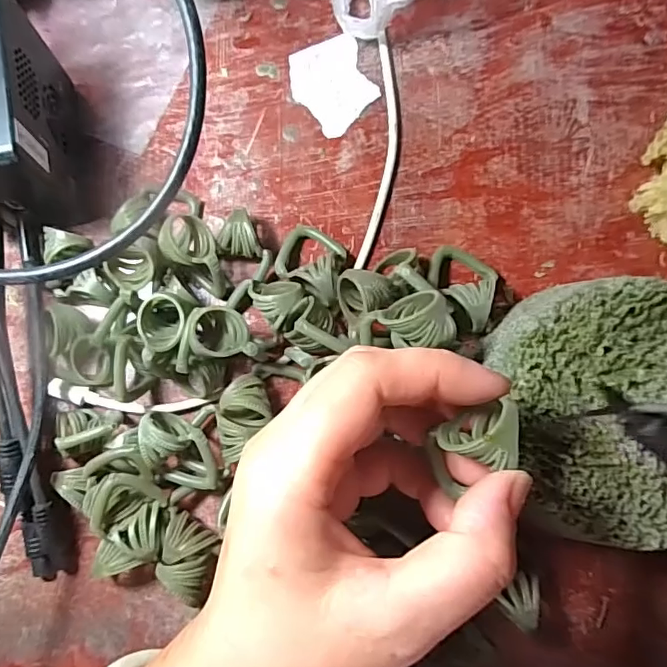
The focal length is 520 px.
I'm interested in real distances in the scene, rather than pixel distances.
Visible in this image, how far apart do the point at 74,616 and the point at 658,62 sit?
1.253 feet

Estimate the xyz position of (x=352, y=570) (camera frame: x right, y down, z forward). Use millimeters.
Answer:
(5, 68, 148)

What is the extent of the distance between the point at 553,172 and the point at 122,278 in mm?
207

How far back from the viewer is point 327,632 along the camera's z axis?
0.459 feet

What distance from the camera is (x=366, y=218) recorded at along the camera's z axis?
0.858 ft

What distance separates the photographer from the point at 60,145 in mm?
233

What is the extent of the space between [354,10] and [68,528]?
290 mm

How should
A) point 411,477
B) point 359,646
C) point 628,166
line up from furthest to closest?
point 628,166
point 411,477
point 359,646

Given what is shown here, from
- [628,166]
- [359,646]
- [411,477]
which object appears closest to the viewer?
[359,646]

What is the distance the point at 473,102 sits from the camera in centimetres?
27.1

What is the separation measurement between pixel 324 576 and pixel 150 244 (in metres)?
0.152

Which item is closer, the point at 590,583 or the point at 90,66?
the point at 590,583

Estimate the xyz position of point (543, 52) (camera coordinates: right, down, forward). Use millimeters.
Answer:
(98, -134, 275)

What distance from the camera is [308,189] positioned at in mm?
264

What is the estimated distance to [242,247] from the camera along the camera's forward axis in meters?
0.240

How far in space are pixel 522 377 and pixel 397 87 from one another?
0.155 metres

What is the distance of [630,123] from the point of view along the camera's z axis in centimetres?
27.0

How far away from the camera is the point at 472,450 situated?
15.9 centimetres

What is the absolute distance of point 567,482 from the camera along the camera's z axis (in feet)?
0.677

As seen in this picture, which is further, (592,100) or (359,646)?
(592,100)

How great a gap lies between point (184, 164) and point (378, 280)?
0.097m

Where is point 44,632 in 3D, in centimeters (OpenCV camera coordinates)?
(-14.0, 14.4, 23.0)
